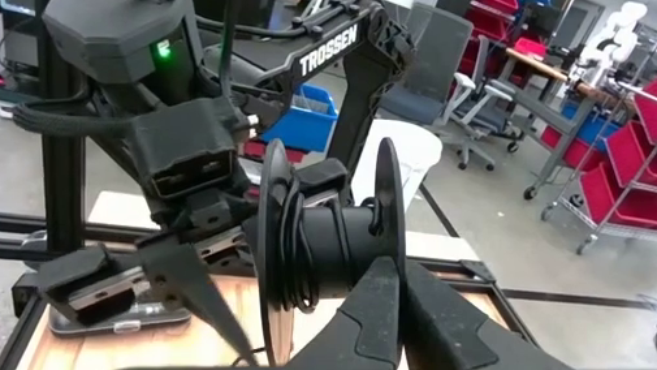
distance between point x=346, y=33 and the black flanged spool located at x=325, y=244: 35 centimetres
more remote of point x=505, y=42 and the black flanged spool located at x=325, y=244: point x=505, y=42
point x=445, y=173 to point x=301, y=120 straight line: 173 centimetres
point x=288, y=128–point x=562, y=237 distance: 227 centimetres
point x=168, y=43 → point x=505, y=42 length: 444 centimetres
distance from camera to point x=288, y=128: 212 centimetres
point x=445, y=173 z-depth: 342 centimetres
